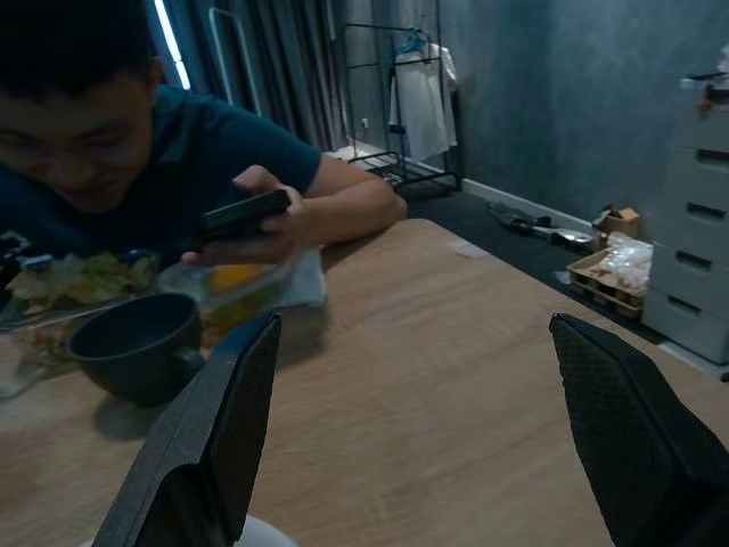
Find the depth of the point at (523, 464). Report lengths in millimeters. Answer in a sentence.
The z-distance from the camera to the point at (523, 464) is 267 mm.
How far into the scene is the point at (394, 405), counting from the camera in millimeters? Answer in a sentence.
The range from the camera to the point at (394, 405) is 325 mm.
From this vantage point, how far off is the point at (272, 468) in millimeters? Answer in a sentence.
The camera sees the point at (272, 468) at a depth of 289 mm.
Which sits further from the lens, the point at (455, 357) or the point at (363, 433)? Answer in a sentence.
Seen from the camera, of the point at (363, 433) and the point at (455, 357) the further one is the point at (455, 357).
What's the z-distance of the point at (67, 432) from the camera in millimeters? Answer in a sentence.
The point at (67, 432) lies at roughly 346 mm from the camera.
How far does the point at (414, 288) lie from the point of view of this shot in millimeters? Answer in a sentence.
The distance from the camera to the point at (414, 288) comes out to 470 mm.
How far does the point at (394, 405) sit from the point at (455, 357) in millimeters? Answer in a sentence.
The distance separating the point at (455, 357) and the point at (394, 405) is roughly 68 mm.
